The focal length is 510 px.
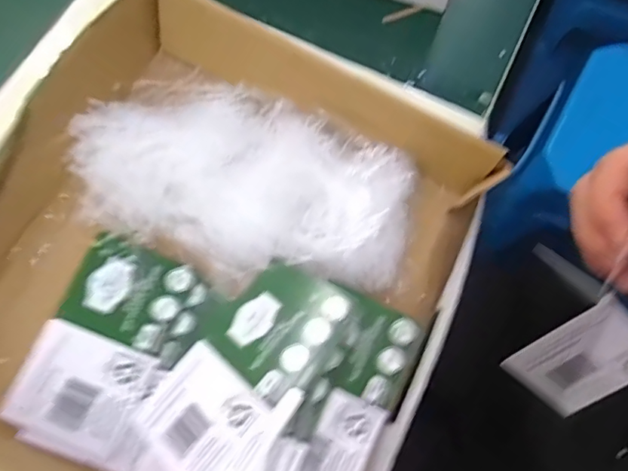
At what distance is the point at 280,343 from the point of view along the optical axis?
12.26 inches

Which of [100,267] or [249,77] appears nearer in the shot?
[100,267]

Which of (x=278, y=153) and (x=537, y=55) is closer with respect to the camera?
(x=278, y=153)

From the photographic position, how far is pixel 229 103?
384 millimetres

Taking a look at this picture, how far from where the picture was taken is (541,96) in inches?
50.98

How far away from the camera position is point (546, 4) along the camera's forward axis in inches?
49.05

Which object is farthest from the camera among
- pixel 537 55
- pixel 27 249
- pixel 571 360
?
pixel 537 55

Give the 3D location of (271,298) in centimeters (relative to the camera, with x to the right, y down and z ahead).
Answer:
(-2.6, 4.0, 32.8)

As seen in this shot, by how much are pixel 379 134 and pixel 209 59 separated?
0.141 m

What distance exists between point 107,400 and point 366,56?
323 mm

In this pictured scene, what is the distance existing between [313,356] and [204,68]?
0.771ft

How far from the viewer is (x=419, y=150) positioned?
0.359m

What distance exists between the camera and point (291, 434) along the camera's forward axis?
0.296 meters

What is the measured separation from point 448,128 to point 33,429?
32.0 cm

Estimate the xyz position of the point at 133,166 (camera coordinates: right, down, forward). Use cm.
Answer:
(-11.5, -4.4, 34.2)

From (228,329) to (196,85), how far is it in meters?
0.185

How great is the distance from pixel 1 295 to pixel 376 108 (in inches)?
10.78

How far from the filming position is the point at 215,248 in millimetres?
340

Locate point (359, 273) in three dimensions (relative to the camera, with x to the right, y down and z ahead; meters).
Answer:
(0.031, 0.026, 0.343)

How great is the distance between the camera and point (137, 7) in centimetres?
37.2

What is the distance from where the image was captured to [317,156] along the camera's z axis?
0.359m

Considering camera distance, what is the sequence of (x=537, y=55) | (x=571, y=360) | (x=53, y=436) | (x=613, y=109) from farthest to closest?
(x=537, y=55), (x=613, y=109), (x=53, y=436), (x=571, y=360)
